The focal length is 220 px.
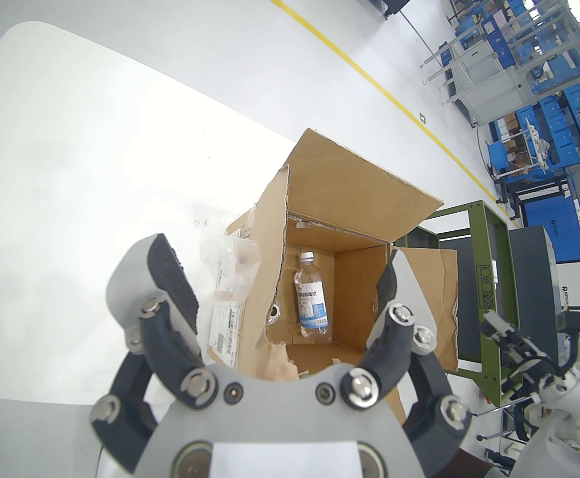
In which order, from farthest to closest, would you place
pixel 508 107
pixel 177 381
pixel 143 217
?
1. pixel 508 107
2. pixel 143 217
3. pixel 177 381

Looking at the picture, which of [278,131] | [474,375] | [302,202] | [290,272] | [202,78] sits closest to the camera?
[302,202]

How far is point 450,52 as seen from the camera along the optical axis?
269.2 centimetres

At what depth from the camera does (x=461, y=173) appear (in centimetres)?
292.7

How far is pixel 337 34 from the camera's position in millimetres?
1878

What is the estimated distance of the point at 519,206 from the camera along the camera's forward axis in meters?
3.868

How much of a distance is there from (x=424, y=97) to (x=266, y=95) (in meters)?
2.542

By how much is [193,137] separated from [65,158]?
0.214 meters

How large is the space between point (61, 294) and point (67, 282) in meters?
0.018

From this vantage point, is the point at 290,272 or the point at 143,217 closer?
the point at 143,217

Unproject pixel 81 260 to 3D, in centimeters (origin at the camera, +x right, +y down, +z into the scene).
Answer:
(-30.6, 2.9, 31.4)

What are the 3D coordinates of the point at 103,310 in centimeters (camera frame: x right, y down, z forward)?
(-27.4, 10.7, 31.9)

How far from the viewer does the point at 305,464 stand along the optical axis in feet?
0.150

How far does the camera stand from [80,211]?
0.322 m

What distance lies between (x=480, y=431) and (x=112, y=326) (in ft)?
11.967

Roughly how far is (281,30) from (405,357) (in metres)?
2.144

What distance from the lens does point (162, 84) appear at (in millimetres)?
415

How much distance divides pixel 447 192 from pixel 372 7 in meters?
2.445

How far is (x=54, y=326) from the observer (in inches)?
11.22

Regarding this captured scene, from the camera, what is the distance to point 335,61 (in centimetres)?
178.4

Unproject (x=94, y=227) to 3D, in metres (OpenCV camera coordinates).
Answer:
(-0.296, -0.022, 0.329)

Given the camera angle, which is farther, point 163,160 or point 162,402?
point 163,160
